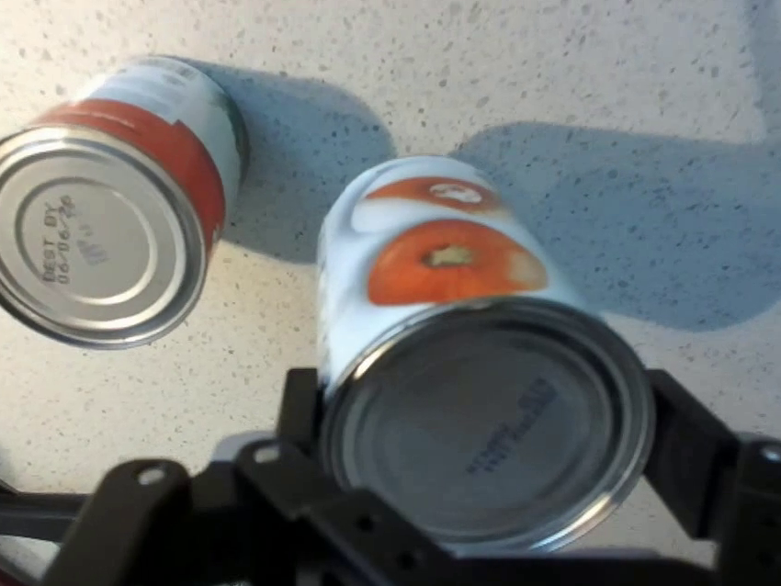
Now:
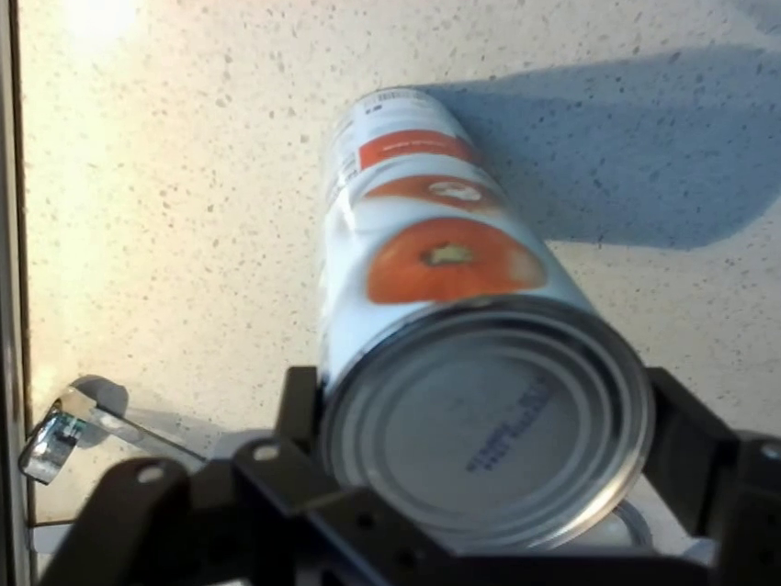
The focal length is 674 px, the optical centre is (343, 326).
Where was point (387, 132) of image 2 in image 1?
[89, 97]
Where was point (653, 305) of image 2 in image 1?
hidden
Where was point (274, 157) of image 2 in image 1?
[23, 103]
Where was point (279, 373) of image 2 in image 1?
[17, 351]
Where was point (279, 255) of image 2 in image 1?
hidden
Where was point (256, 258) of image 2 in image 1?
out of view
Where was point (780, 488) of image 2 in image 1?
on the gripper
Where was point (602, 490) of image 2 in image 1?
moved
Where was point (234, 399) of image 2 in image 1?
out of view
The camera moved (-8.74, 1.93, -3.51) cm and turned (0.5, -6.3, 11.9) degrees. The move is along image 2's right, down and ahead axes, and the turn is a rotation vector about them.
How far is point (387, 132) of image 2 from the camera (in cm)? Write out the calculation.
In image 1: (89, 97)
Lens distortion: small
With the camera's turn undone = (89, 97) rotated by (-0.5, 6.3, -11.9) degrees = (132, 159)
Shift in x = 132 − 387 = -255 px
Pixels from centre = 132 − 343 = -211 px
Depth = (focal length × move right − pixels from centre × move ahead) / shift = (674 × (-8.74) − (-211) × (-3.51)) / (-255) = (-5890.76 − 740.61) / (-255) = -6631.37 / (-255) = 26.0 cm
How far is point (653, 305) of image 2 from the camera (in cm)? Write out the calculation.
In image 1: hidden, so can't triangulate
Depth by eye ≈ 39.1 cm
